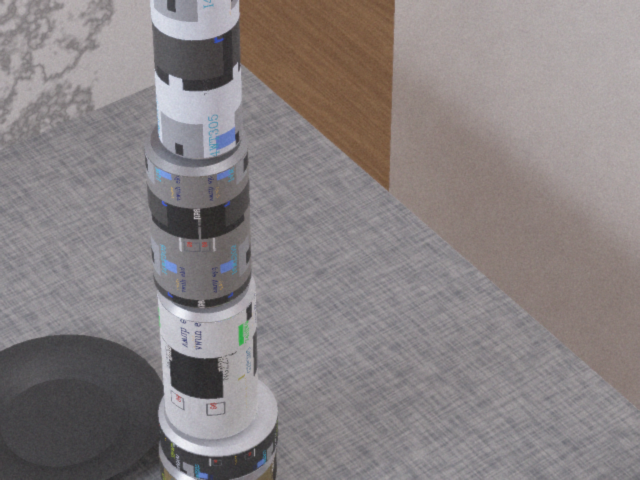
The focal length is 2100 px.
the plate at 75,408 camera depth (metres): 1.6
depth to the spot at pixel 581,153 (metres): 1.9
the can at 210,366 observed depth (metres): 1.4
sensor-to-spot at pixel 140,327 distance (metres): 1.7
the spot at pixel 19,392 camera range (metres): 1.6
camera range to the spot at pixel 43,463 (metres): 1.5
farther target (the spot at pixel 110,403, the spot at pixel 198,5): spot at pixel 110,403
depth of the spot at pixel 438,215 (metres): 2.2
